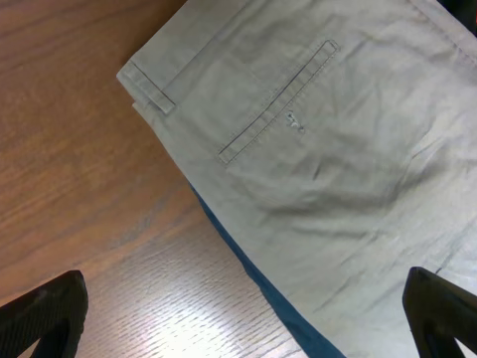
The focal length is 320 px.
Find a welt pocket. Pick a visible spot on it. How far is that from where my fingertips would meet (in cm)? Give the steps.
Where the fingertips would meet: at (241, 296), depth ~ 9.5 cm
Welt pocket: at (299, 81), depth ~ 27.3 cm
Forward = object depth - fingertip depth = 27.3 - 9.5 = 17.8 cm
Right of the fingertips ~ 4.9 cm
Down from the fingertips ~ -11.7 cm
Total distance = sqrt(forward**2 + right**2 + down**2) = sqrt(17.8**2 + 4.9**2 + (-11.7)**2) = 21.9 cm
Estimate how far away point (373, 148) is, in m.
0.283
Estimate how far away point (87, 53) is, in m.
0.279
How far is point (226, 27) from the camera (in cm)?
26.4
